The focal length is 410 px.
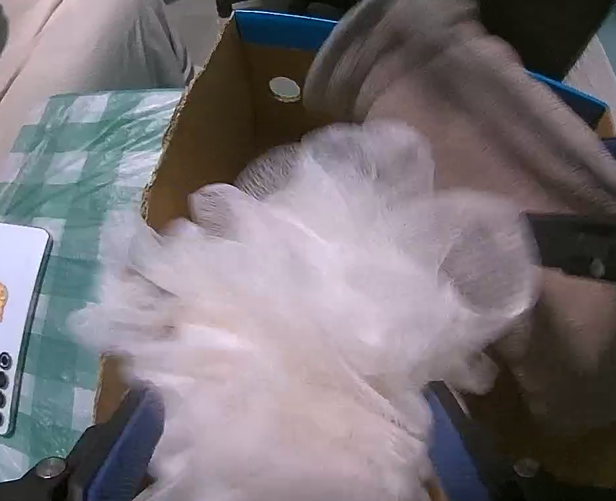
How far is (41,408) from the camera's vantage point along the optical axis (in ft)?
0.723

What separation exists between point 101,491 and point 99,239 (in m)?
0.233

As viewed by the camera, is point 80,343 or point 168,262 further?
point 80,343

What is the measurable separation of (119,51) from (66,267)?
27.48 inches

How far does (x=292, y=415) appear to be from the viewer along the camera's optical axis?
11.0cm

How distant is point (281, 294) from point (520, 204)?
9.9 centimetres

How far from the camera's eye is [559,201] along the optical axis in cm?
13.8

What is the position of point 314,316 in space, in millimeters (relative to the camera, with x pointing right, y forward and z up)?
(2, 118, -19)

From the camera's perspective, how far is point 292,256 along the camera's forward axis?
5.09 inches

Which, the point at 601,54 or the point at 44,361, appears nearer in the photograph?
the point at 44,361

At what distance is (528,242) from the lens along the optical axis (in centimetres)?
11.3

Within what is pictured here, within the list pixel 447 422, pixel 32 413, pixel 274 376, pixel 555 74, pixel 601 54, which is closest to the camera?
pixel 447 422

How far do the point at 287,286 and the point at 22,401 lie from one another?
0.236 metres

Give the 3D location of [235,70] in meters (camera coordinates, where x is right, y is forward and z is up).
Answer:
(-0.039, 0.211, 0.102)

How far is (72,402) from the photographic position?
0.224 meters

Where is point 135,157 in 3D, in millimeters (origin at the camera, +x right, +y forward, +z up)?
(-129, 283, 72)

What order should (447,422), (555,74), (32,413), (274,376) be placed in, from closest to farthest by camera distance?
(447,422), (274,376), (32,413), (555,74)

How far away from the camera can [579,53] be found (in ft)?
2.787

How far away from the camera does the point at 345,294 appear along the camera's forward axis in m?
0.123

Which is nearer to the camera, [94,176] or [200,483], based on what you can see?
[200,483]

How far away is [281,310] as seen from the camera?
0.120 metres

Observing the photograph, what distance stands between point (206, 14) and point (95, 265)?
1.357 meters

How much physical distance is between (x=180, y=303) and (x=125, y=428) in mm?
52
